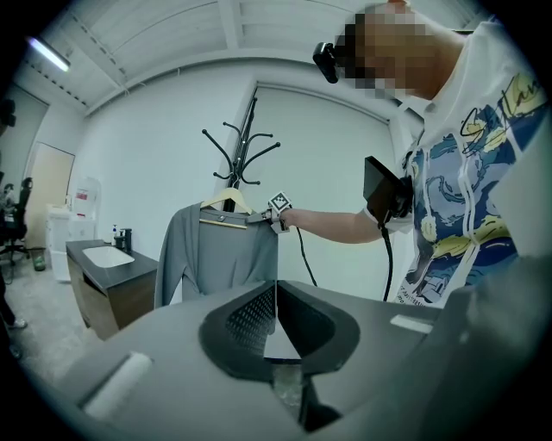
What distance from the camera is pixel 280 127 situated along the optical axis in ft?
3.23

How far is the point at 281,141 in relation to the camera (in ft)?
3.21

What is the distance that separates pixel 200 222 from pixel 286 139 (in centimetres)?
92.8

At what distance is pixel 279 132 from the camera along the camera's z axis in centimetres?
98.3

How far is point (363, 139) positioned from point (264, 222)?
1.29m

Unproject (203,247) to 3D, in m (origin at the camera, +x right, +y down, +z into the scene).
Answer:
(-0.298, 0.117, 0.483)

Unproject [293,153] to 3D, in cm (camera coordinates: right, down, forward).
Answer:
(13.8, -52.5, 97.7)

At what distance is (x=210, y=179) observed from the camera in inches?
31.29

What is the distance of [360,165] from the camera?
100.3 centimetres

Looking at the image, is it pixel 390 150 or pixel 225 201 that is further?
pixel 390 150

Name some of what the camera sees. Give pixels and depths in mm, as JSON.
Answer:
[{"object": "garment", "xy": [216, 254], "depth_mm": 485}]

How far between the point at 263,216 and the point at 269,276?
24.4cm

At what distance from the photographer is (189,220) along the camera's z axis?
0.46 m

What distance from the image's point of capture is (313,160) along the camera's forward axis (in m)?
0.98

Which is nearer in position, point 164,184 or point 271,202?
point 271,202

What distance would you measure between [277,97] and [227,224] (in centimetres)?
133.0

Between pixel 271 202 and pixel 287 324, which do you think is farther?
pixel 271 202

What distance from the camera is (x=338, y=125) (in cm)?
101.2
